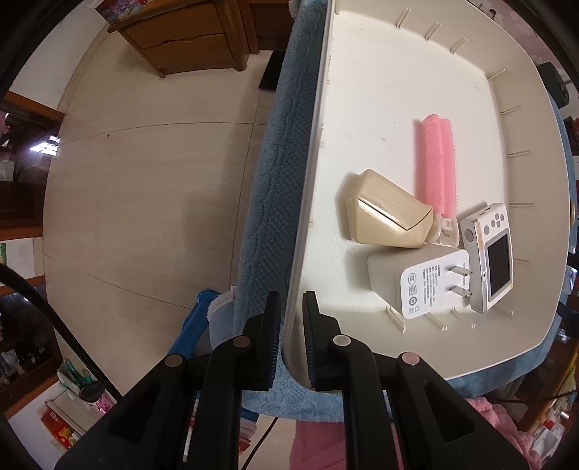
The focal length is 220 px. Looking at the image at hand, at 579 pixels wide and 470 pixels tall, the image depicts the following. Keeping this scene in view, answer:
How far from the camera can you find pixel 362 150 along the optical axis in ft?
0.502

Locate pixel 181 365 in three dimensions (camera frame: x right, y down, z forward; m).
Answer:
(-0.038, 0.043, 0.063)

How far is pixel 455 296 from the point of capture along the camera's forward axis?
108mm

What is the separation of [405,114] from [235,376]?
0.703ft

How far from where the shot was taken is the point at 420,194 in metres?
0.154

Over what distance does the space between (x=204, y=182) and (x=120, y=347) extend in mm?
994

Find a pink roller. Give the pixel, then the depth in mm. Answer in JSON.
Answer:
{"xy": [438, 163], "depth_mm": 141}

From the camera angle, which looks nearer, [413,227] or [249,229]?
[413,227]

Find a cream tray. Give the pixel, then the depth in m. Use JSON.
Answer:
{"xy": [391, 87], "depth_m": 0.146}

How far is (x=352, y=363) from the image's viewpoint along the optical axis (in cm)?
6.4

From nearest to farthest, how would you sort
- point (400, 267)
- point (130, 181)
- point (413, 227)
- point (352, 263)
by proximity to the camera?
point (400, 267) < point (413, 227) < point (352, 263) < point (130, 181)

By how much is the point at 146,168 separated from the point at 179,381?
1.007 meters

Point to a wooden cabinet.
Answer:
[188,40]

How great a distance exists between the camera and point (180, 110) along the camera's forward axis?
2.525 feet

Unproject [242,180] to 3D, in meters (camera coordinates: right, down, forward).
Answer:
(-0.176, -0.231, 0.794)

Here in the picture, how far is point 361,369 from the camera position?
0.061 meters

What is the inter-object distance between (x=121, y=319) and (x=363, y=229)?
1187 mm

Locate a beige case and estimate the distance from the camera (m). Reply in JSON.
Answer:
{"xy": [384, 212], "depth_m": 0.131}

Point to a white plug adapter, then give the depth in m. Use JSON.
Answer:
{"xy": [416, 280], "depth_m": 0.107}

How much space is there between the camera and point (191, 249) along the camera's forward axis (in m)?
0.802

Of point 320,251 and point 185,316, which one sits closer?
point 320,251

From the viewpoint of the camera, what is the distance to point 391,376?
63mm
